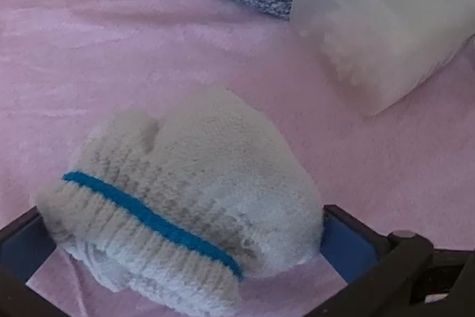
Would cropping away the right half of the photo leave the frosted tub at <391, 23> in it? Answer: no
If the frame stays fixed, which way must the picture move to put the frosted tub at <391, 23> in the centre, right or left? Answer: left
